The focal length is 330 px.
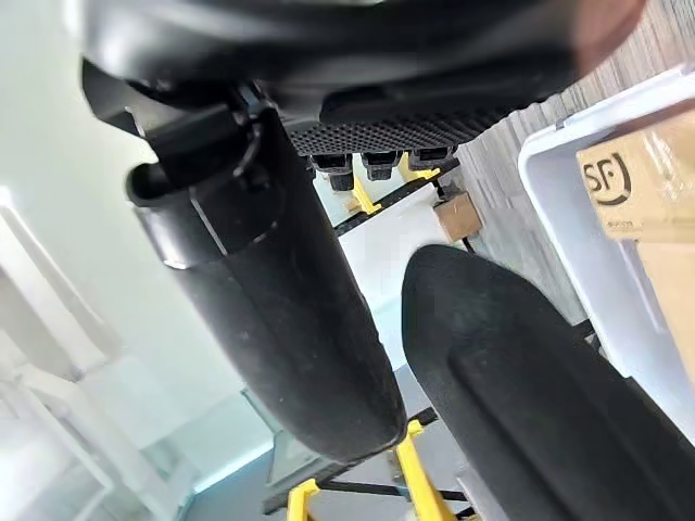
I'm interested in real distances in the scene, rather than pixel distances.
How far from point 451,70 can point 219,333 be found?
0.200ft

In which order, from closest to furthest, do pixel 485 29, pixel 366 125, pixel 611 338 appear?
pixel 485 29 → pixel 366 125 → pixel 611 338

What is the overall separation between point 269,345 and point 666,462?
7.9 cm

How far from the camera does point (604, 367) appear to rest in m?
0.074

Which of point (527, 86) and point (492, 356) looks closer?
point (527, 86)

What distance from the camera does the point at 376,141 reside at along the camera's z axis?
0.089 m

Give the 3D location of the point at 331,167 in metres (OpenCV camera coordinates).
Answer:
(-0.006, -0.041, 0.128)

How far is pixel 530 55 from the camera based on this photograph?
0.158ft

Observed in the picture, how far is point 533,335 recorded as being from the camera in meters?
0.074

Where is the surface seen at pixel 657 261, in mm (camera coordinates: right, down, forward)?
(417, -13, 434)

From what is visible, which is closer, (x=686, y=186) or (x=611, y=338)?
(x=686, y=186)

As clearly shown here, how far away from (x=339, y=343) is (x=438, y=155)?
81mm

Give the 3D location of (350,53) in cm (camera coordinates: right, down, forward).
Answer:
(0.1, -3.1, 4.6)

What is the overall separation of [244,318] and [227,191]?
0.077 feet

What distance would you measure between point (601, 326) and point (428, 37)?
64.1 centimetres

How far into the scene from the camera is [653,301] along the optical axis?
19.74 inches

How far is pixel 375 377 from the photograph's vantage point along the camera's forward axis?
7.9cm

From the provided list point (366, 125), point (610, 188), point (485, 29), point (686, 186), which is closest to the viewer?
point (485, 29)

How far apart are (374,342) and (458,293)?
1.06 inches

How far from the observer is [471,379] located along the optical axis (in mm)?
74

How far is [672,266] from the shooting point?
1.369 feet

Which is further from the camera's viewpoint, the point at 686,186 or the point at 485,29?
the point at 686,186

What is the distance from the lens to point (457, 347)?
0.260ft
